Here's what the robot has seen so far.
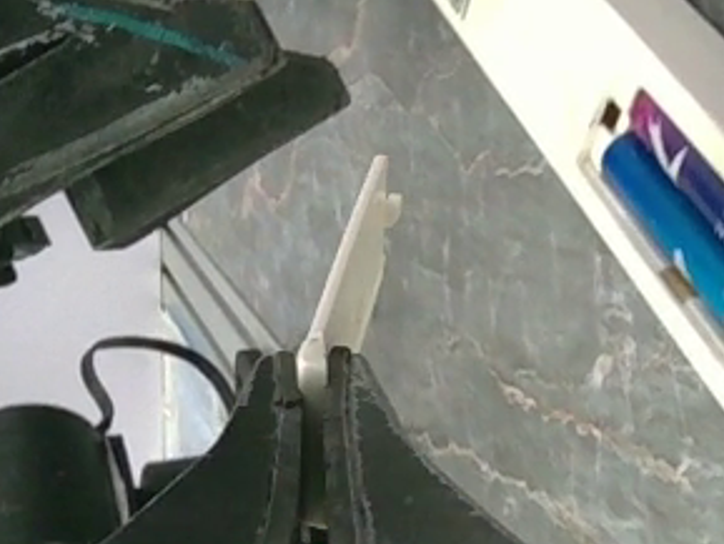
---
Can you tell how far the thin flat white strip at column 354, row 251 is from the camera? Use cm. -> 17.1
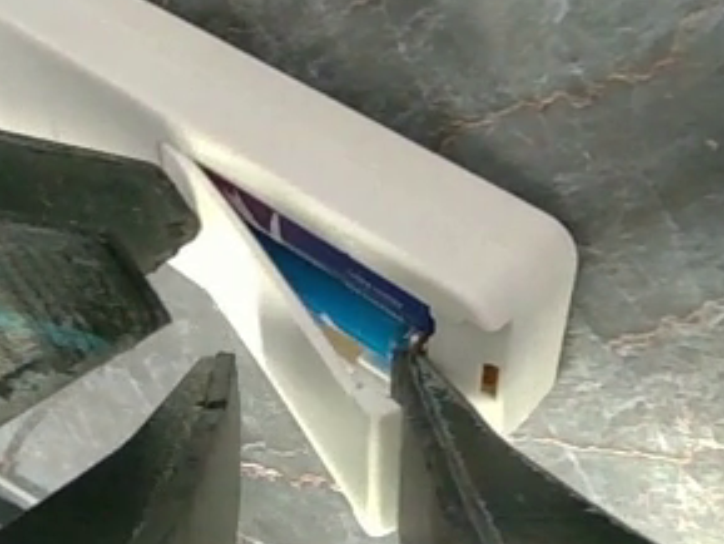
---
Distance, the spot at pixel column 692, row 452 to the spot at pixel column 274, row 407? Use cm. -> 10.0
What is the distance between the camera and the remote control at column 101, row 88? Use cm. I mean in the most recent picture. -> 16.1
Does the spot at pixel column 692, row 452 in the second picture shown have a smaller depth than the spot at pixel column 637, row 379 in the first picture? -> Yes.
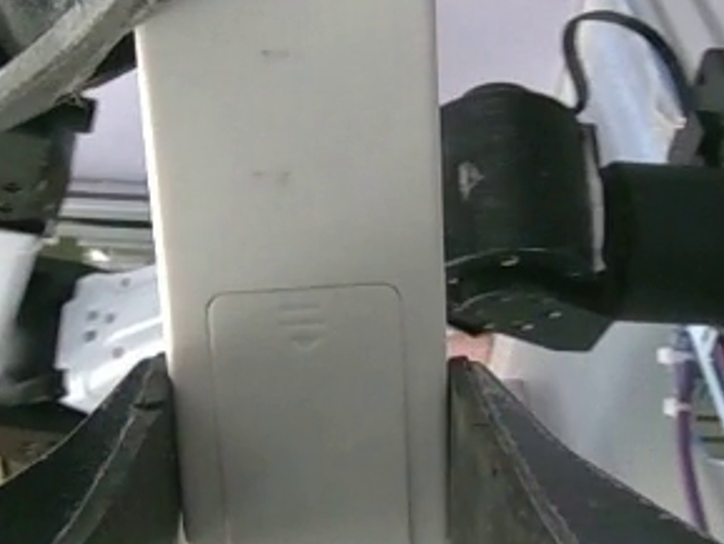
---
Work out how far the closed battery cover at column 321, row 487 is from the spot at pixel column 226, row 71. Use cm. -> 5.3
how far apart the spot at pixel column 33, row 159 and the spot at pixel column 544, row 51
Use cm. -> 48.2
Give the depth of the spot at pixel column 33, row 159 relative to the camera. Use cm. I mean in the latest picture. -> 31.1
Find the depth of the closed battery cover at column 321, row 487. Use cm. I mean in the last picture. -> 13.8
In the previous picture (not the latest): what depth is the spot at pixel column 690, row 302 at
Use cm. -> 13.5
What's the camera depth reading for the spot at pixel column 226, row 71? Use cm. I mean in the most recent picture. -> 12.2
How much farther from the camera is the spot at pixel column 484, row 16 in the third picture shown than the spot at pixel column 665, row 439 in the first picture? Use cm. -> 48.3
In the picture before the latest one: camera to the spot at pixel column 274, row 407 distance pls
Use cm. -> 22.6
